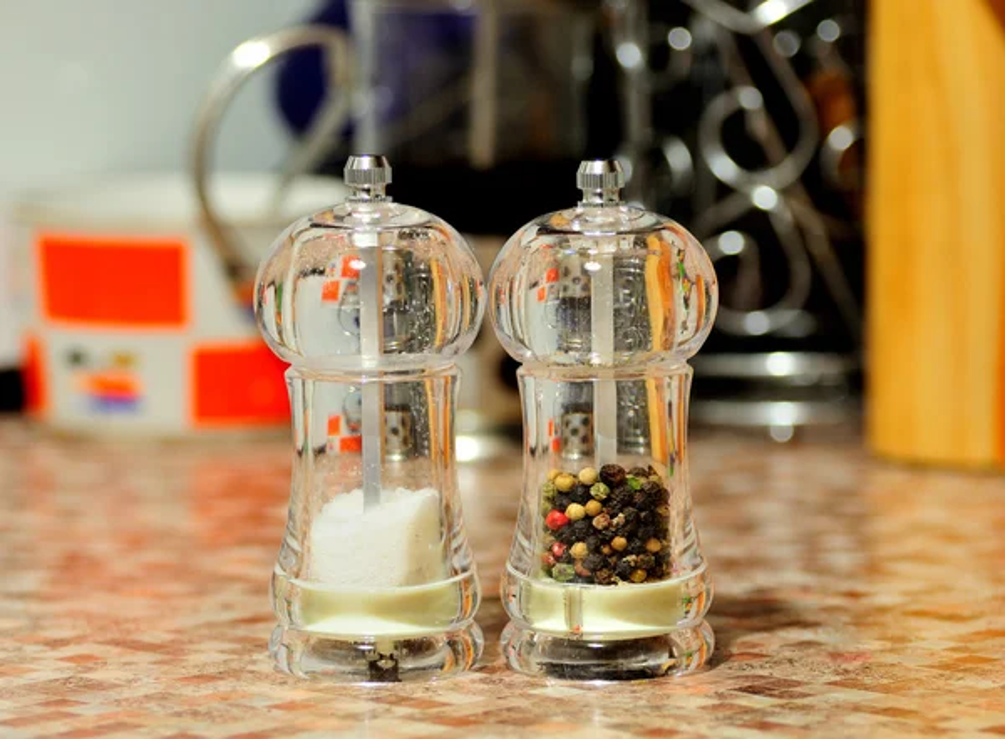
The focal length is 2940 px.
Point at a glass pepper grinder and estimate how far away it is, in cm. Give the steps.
Pixel: (371, 438)
Edges: (365, 156), (376, 679)
Size in pixels = sqrt((376 - 365)**2 + (679 - 156)**2) = 523 px
Actual size ~ 13.4 cm
Depth = focal length * actual size / size in pixels = 2940 * 13.4 / 523 = 75.3 cm
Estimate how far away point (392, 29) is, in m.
1.121
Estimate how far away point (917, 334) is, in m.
1.085
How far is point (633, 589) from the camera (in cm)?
74.8
